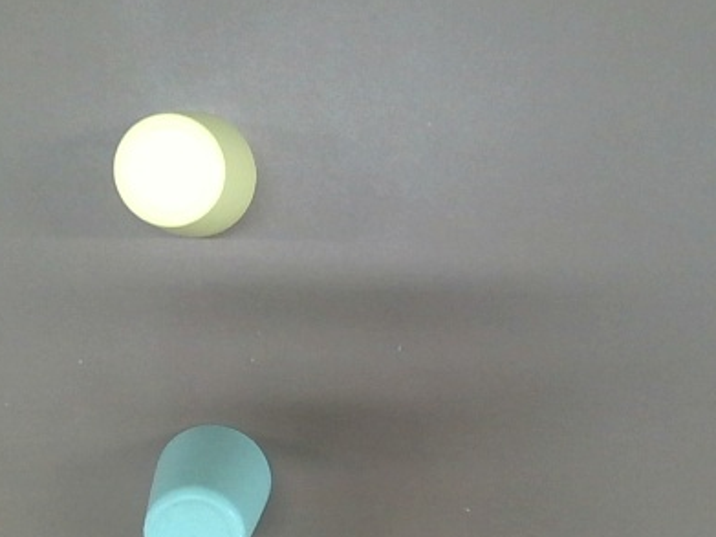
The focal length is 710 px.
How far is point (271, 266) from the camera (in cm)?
44.4
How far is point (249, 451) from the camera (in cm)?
45.0
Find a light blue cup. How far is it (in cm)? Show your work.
Location: (213, 479)
Edges: (152, 485), (256, 520)
Apparent size = sqrt((256 - 152)**2 + (520 - 485)**2) = 110 px
True size ~ 6.3 cm
Distance = focal length * true size / apparent size = 710 * 6.3 / 110 = 40.7 cm
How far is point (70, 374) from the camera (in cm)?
45.9
